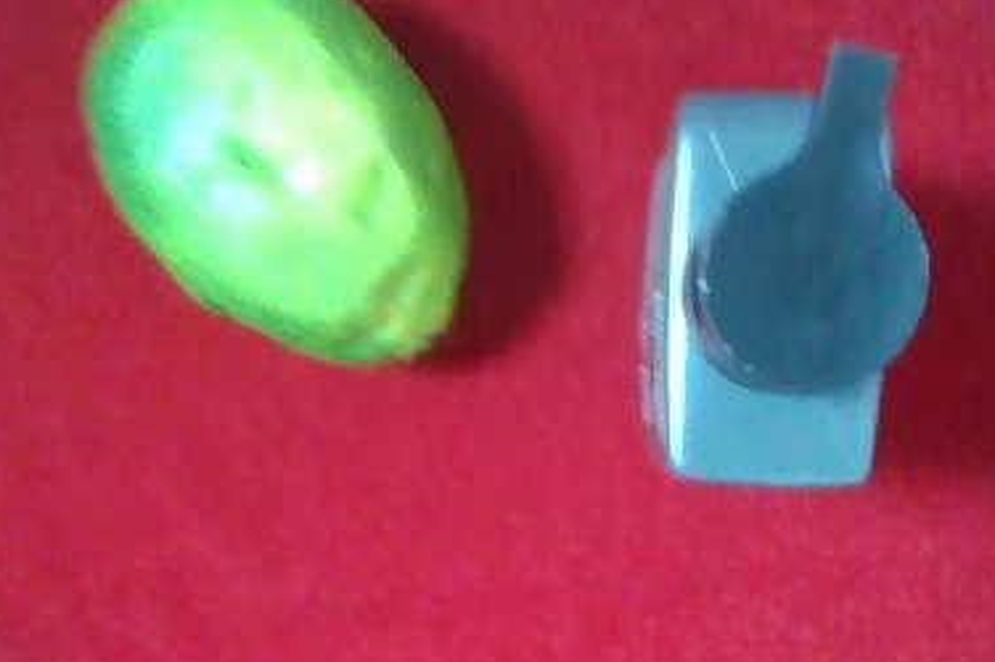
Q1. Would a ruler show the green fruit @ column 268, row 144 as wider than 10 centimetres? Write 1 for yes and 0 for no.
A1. 0

